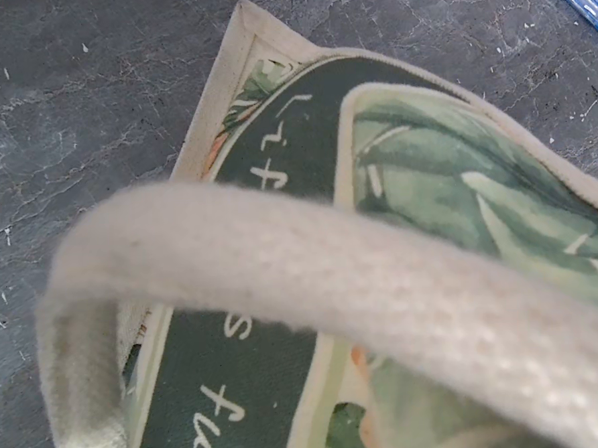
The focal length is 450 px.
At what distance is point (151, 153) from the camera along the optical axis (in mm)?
305

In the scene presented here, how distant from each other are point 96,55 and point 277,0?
10.8 cm

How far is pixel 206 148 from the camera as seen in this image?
307 millimetres

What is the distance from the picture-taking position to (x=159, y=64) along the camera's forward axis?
308 millimetres

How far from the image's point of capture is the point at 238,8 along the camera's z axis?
12.31 inches

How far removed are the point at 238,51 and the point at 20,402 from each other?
0.225 meters

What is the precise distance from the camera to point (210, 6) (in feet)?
1.023

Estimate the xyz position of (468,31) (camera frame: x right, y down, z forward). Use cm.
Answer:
(12.5, -13.3, 32.3)

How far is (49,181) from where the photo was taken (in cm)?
30.1

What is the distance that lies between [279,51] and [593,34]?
0.818 feet

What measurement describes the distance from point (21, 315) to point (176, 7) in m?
0.186

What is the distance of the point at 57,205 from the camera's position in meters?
0.301

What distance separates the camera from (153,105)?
307mm

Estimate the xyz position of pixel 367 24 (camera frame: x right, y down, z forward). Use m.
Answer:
(0.049, -0.126, 0.317)

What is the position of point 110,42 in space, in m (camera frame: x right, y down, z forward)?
(-0.099, -0.095, 0.307)

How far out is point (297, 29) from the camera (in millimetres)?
315

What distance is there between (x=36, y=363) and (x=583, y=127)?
395mm
